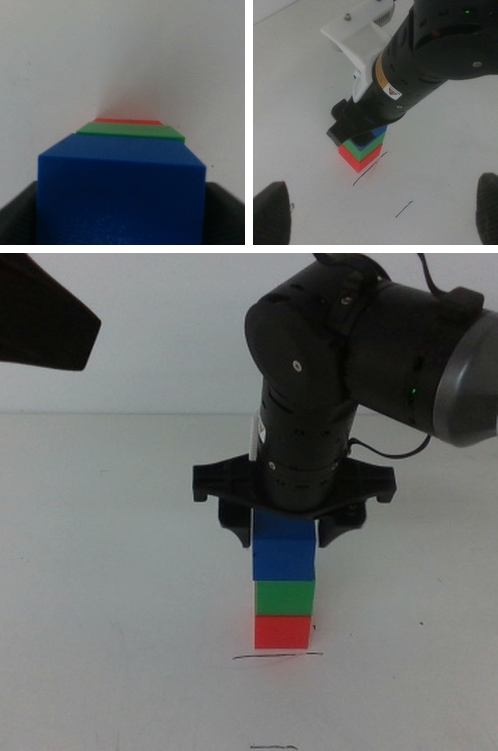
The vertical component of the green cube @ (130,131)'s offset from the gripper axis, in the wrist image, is 0.8 centimeters up.
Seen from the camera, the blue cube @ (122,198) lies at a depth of 9.4 centimeters.
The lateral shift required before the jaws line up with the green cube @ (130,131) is 0.7 centimeters to the right.
